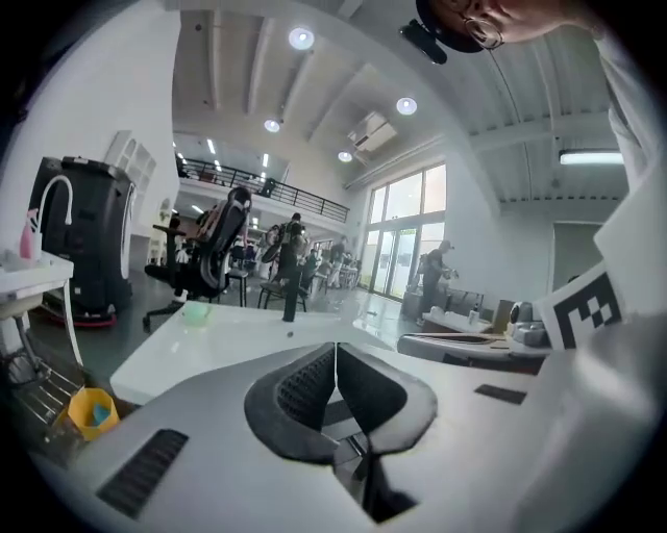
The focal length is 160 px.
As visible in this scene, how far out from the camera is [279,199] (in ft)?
18.091

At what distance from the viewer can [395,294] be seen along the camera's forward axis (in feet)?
15.100

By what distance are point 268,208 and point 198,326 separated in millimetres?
5694

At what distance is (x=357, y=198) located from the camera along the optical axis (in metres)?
6.415

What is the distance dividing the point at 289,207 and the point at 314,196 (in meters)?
1.205

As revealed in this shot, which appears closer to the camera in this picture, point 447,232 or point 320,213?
point 447,232

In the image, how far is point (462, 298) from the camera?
2.384m

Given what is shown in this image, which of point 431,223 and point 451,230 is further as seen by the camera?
point 431,223

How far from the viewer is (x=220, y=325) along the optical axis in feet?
1.139

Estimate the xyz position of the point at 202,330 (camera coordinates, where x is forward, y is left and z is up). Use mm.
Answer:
(294, 318, -154)

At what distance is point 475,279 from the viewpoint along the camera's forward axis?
92.18 inches

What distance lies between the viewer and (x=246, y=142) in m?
4.418

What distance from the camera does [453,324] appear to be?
34.95 inches

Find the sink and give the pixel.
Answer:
[33,276]

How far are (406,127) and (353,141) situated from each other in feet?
5.637

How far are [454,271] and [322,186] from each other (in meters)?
5.648

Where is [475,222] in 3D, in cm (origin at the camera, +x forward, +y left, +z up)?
(249.6, -283.6, 90.0)

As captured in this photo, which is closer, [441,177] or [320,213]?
[441,177]
